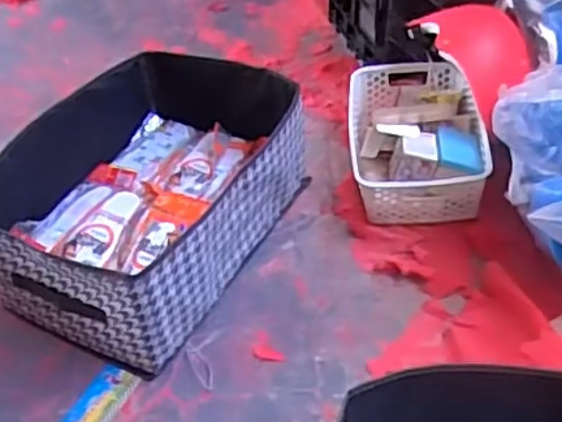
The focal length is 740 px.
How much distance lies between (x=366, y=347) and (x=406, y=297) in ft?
0.323

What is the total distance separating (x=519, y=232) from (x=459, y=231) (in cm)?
8.2

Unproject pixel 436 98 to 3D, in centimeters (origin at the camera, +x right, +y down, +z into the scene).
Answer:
(26.2, -19.0, 126.3)

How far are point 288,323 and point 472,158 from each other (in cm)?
36.6

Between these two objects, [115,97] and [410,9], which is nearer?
[115,97]

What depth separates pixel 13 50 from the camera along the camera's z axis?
5.126 feet

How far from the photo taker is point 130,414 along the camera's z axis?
2.995 ft

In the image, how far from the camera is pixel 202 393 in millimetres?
926

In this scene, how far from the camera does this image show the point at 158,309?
86.9 centimetres

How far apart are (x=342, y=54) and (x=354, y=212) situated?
463 mm

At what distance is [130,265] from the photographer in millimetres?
1002

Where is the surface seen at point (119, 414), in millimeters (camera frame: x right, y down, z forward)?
(-200, 251, 911)

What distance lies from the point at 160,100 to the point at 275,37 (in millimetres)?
402

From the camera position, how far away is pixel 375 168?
1157 mm

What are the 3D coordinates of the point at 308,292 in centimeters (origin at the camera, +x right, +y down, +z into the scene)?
(3.9, 11.3, 103.1)

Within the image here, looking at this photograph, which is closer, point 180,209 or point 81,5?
point 180,209

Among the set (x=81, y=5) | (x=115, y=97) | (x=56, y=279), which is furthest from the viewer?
(x=81, y=5)

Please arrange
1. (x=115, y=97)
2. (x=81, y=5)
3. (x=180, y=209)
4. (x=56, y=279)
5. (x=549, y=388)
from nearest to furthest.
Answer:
(x=549, y=388) → (x=56, y=279) → (x=180, y=209) → (x=115, y=97) → (x=81, y=5)

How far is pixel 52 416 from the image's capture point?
36.25 inches

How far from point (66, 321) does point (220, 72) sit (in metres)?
0.447

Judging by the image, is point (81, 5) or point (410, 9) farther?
point (81, 5)

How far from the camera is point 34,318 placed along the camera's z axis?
99.6cm

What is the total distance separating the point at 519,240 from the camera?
1.064 metres
